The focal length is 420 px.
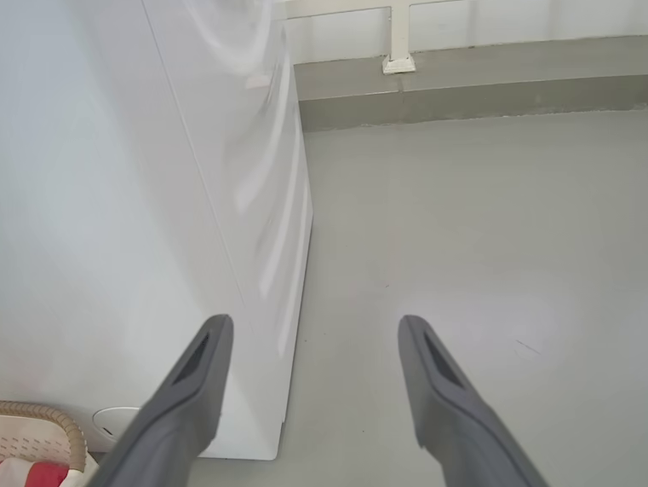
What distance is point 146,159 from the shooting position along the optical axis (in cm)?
18.7

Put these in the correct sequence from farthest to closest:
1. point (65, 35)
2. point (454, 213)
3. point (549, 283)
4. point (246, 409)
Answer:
point (454, 213) → point (549, 283) → point (246, 409) → point (65, 35)

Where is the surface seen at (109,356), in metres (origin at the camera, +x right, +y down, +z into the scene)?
(-0.151, 0.079, 0.278)

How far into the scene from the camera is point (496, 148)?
849 millimetres

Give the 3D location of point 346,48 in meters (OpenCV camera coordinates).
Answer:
(0.052, -0.474, 1.089)

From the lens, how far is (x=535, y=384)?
1.478ft

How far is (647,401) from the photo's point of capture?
16.63 inches

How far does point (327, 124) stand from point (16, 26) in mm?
871

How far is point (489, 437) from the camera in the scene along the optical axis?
69mm

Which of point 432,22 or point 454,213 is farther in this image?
point 432,22

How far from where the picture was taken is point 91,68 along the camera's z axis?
159mm

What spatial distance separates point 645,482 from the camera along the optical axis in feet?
1.186

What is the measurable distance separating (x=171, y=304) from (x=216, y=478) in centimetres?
26.3

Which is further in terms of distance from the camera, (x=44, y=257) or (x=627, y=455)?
(x=627, y=455)

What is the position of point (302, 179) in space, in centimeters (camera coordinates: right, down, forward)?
(-3.2, -9.1, 62.5)

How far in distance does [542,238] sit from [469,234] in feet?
0.335

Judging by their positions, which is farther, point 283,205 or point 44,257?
point 283,205

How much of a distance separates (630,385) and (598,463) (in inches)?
4.15

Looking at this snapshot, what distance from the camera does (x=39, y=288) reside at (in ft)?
0.774

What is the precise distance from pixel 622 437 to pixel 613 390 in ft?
0.182

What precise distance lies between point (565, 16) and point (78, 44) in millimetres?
1188

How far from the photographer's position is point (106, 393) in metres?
0.312

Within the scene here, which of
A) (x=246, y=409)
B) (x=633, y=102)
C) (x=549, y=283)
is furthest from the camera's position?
(x=633, y=102)
